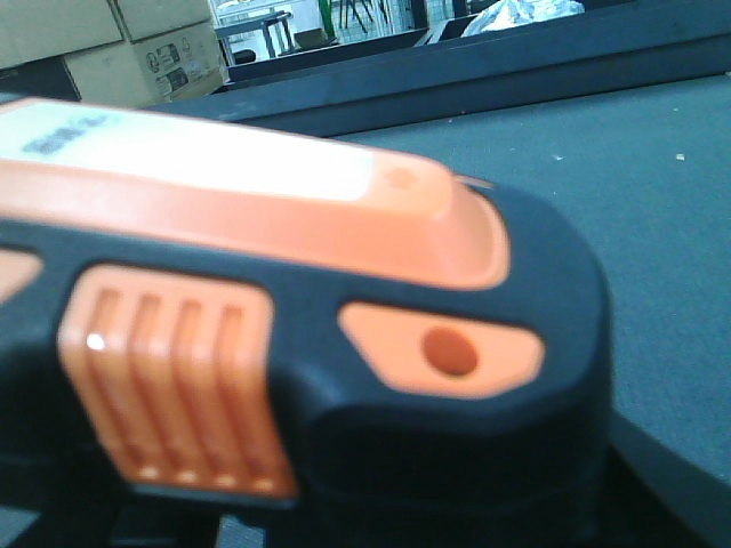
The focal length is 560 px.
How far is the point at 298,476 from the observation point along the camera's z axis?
0.065m

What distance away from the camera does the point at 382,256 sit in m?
0.069

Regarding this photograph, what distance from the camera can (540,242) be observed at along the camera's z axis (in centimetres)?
7.5

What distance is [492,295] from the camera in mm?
68

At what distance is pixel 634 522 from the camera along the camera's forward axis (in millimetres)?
75

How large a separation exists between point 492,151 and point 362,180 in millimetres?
513

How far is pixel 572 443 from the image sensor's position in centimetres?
6.1

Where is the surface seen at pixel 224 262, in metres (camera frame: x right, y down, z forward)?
(-0.017, 0.001, 0.068)

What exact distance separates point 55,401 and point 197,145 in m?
0.039

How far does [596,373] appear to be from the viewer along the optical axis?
61 mm

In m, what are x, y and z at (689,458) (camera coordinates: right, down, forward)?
(0.131, 0.081, 0.230)

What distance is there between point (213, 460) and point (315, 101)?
67.1cm

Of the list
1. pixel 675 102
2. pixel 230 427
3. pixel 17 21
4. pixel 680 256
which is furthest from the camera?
pixel 17 21

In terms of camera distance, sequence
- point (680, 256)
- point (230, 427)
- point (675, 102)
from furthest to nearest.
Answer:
1. point (675, 102)
2. point (680, 256)
3. point (230, 427)

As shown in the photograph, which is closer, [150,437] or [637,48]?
[150,437]

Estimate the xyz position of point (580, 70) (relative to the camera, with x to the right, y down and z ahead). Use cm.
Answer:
(23.9, -20.6, 62.8)

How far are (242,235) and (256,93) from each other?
686mm

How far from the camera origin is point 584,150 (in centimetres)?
52.4

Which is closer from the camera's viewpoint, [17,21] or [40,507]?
[40,507]

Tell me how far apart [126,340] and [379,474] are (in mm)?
30

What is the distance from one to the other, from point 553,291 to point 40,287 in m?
0.058

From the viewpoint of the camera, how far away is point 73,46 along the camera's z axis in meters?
0.811

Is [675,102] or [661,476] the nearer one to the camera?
[661,476]
